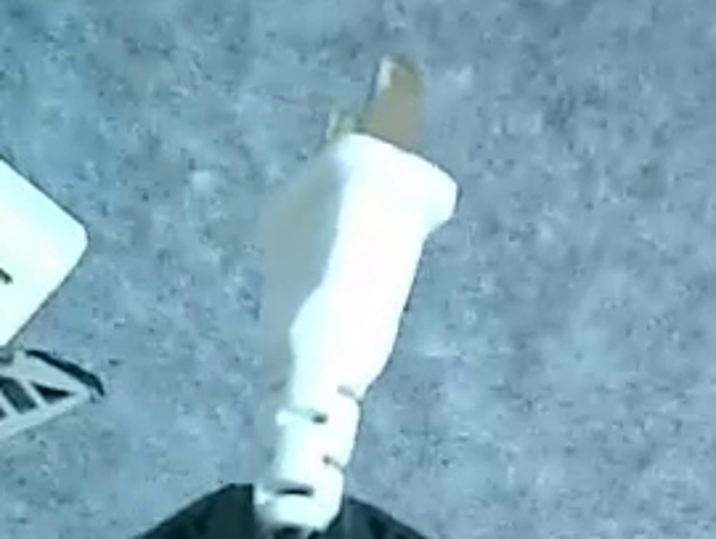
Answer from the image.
- Range to the white two-prong plug @ 351,245 in cm? Answer in a sentence.
- Its depth is about 12.3 cm.
- From this vantage point, how far off is the spot at pixel 510,96 in cm? Answer in a sentence.
- It's 20.3 cm away.
- What's the depth of the spot at pixel 354,367 in this frame in cm? Tell me briefly.
- 12.4 cm, roughly.
- What is the Euclidean distance between the white two-prong plug @ 351,245 and the spot at pixel 314,54 in cm? Answer in a sentence.
- I'd say 8.4 cm.
- Can you tell how far the spot at pixel 136,30 is from the camera in cm? Answer in a sentence.
- It's 19.9 cm away.
- Estimate the distance from the camera to the spot at pixel 319,444. Report lengths in cm. Answer in a sentence.
- The depth is 12.4 cm.
- Depth reading at the spot at pixel 497,288 in cm? Tell me briefly.
- Close to 21.1 cm.
- Need depth of the spot at pixel 141,73 from the camera. Report lengths in cm. Answer in a sentence.
- It's about 20.0 cm away.
